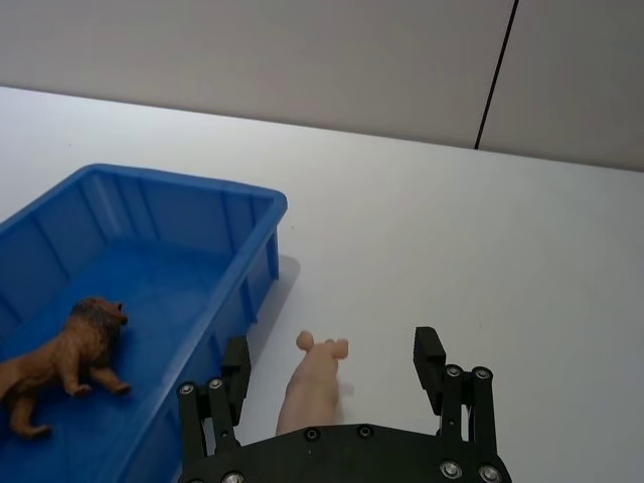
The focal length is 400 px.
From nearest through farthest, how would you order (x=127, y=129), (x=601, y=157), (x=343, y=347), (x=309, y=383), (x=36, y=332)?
(x=309, y=383)
(x=343, y=347)
(x=36, y=332)
(x=601, y=157)
(x=127, y=129)

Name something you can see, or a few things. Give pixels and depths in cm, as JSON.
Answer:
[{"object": "pale flesh-pink doll", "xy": [315, 387], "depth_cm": 20.5}]

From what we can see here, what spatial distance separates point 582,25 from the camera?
1.301 ft

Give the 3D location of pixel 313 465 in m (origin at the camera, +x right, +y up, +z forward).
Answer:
(-0.002, -0.058, 0.102)

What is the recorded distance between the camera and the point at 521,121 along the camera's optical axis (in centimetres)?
47.2

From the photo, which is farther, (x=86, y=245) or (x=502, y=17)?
(x=502, y=17)

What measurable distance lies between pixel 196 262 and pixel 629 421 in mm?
324

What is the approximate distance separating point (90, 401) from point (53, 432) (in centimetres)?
2.2

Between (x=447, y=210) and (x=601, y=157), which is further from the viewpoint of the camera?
(x=601, y=157)

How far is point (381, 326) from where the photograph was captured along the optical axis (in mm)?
293

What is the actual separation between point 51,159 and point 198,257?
28.3 cm

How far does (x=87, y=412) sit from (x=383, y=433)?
0.687 ft

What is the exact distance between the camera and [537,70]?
0.433 meters

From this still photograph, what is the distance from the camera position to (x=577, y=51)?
16.23 inches

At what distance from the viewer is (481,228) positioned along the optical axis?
38.0 cm

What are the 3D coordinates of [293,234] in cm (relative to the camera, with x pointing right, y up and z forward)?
(-2.6, 0.7, 37.3)

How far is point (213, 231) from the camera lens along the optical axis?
1.087ft

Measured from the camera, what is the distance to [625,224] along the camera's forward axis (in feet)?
1.256
